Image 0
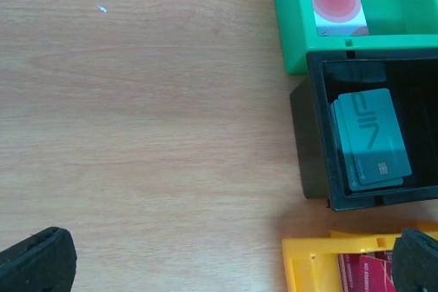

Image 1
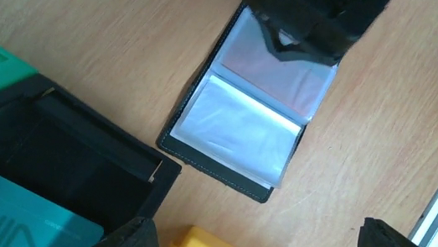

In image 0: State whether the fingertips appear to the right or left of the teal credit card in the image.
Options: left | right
left
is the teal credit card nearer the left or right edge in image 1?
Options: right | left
left
